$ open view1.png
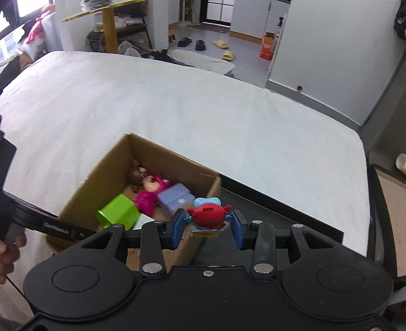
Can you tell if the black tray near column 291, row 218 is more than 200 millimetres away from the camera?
Yes
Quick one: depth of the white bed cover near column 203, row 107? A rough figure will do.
Approx. 468 millimetres
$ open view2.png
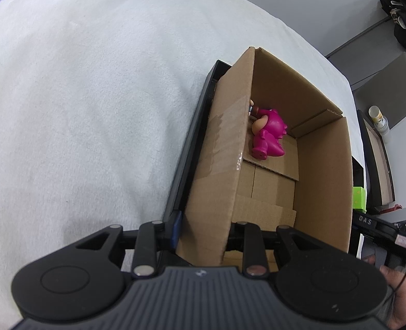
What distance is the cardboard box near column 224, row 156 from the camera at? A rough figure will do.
Approx. 126 millimetres
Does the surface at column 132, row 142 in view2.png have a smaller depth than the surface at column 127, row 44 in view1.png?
Yes
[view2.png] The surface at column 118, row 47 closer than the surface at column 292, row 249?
No
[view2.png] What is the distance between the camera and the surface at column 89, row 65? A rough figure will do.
Approx. 181 millimetres
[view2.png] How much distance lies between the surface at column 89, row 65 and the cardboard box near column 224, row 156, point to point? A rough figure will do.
Approx. 198 millimetres
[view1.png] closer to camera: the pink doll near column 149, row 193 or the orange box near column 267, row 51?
The pink doll
